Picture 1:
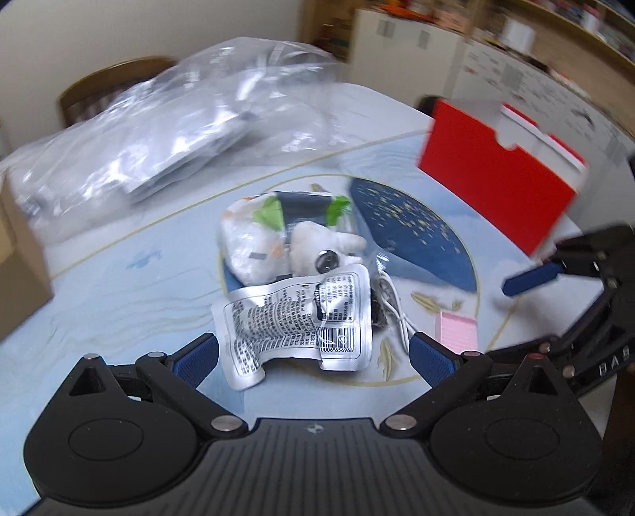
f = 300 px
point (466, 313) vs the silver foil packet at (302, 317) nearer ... the silver foil packet at (302, 317)
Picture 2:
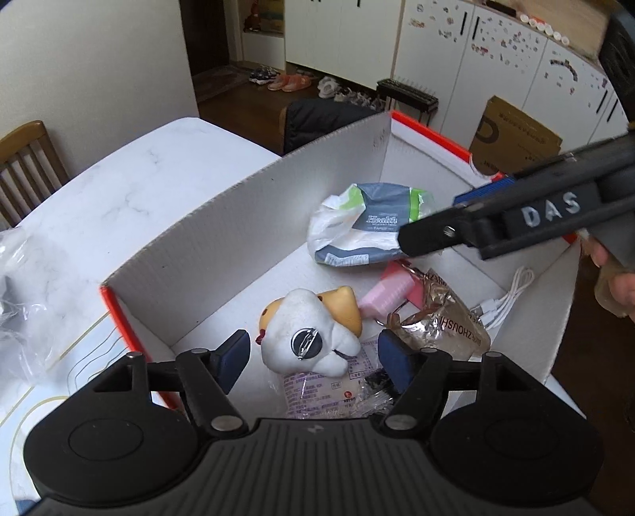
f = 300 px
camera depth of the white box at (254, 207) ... 8 inches
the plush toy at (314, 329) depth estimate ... 6 inches
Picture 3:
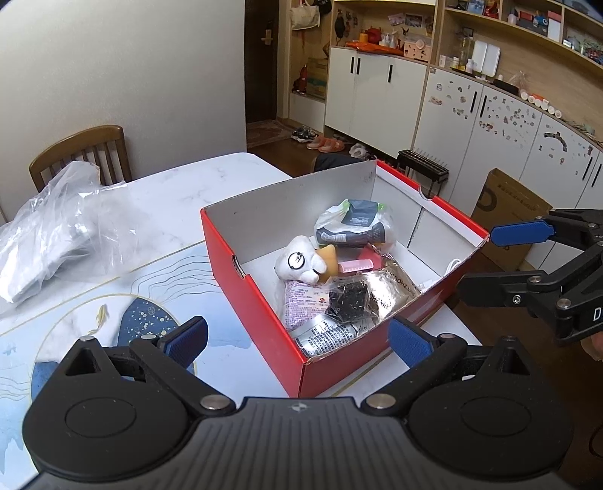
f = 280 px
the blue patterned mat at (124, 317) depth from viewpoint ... 12 inches
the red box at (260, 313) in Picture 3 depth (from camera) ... 9 inches
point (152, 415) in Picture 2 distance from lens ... 2 inches
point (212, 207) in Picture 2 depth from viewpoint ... 7 inches
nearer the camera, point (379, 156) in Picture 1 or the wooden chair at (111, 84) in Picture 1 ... point (379, 156) in Picture 1
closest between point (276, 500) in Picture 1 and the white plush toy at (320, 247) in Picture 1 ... point (276, 500) in Picture 1
